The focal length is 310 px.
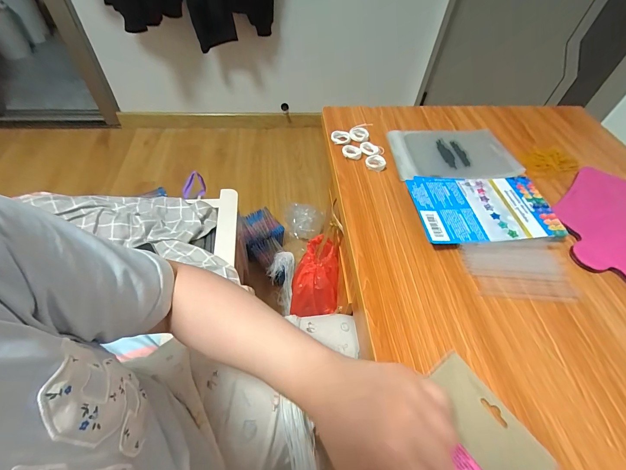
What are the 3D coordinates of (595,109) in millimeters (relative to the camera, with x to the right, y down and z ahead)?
(726, -323, 796)

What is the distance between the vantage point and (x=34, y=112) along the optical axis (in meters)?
1.845

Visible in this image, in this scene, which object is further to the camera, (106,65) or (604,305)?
(106,65)

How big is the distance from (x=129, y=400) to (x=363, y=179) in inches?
15.62

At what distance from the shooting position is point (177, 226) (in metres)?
0.830

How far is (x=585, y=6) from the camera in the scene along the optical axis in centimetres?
83.3

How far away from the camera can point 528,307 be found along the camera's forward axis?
1.178 ft

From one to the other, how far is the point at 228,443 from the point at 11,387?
1.054 ft

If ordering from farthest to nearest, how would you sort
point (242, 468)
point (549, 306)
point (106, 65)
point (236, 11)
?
point (106, 65) → point (236, 11) → point (242, 468) → point (549, 306)

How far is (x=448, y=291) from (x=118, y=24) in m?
1.732

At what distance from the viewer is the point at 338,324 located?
0.540m

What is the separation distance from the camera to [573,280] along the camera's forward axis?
385mm

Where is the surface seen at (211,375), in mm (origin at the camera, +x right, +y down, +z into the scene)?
(-150, 208, 457)

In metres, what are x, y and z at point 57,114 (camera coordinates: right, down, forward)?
(-1.526, -0.722, 1.853)

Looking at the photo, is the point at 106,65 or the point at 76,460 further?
the point at 106,65

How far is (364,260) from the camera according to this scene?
39.1cm

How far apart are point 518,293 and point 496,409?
0.143m

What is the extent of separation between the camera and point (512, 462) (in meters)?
0.264

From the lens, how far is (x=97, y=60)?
1.499m

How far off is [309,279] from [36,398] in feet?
1.511

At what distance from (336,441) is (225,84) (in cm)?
179.9

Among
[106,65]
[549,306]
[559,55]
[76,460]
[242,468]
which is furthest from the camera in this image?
[106,65]

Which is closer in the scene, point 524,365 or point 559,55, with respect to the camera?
point 524,365
